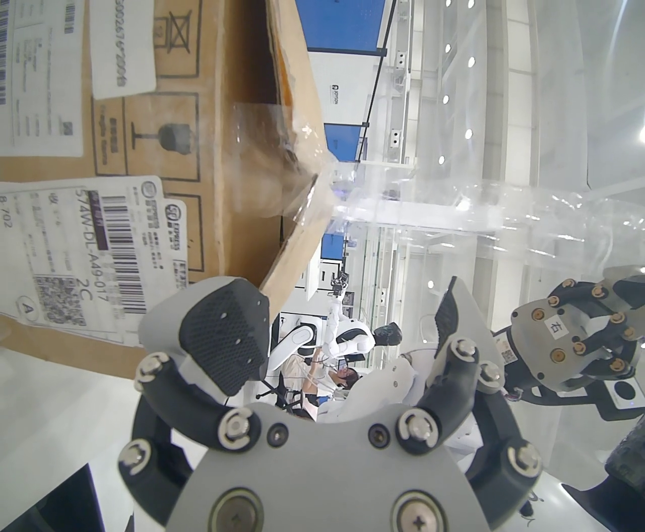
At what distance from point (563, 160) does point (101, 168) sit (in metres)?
5.833

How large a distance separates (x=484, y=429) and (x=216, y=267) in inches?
4.96

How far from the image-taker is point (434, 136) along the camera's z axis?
5638mm

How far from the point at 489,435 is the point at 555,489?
42.7 centimetres

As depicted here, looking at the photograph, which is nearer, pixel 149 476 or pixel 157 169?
pixel 149 476

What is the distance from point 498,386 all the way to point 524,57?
21.954 ft

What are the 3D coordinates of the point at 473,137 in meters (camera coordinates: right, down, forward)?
(3.008, -2.681, 4.881)

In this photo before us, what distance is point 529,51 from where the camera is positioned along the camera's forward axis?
404.2 cm

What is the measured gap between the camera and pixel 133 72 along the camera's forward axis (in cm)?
9.7

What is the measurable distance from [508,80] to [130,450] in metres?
6.346

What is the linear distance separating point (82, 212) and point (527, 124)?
6.209 meters

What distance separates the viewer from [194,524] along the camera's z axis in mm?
44

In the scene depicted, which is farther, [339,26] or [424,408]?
[339,26]

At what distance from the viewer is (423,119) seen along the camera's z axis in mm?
5637

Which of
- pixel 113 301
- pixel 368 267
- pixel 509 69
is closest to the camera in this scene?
pixel 113 301

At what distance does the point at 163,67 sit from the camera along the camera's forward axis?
0.096 metres

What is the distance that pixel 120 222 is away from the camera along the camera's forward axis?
117 millimetres

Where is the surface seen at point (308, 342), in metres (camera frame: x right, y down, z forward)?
(-0.177, 0.651, 2.050)

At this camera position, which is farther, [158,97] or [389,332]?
[389,332]

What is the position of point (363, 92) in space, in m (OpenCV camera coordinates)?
(0.414, -2.146, 2.913)

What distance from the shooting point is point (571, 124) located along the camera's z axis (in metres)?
3.613

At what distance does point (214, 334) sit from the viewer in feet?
0.302

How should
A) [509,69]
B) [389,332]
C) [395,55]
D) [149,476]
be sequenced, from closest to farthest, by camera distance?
[149,476] < [389,332] < [509,69] < [395,55]
